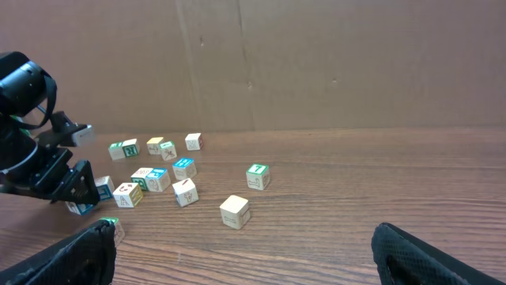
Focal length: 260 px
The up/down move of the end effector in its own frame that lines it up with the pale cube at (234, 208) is 15.4 centimeters down.
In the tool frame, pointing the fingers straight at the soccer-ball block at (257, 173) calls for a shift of 0.9 centimeters right and 14.8 centimeters down.
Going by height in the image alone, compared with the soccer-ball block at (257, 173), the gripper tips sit lower.
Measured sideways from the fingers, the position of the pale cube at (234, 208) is 2.3 centimeters left.
